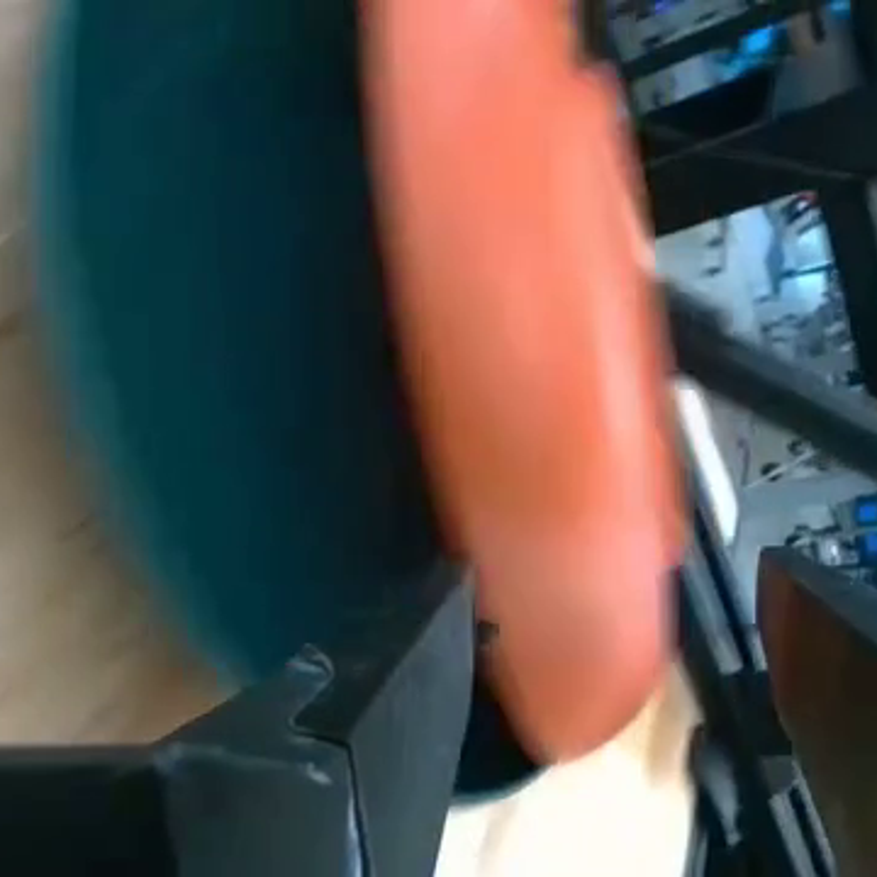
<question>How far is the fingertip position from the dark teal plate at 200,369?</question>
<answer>3.2 inches.</answer>
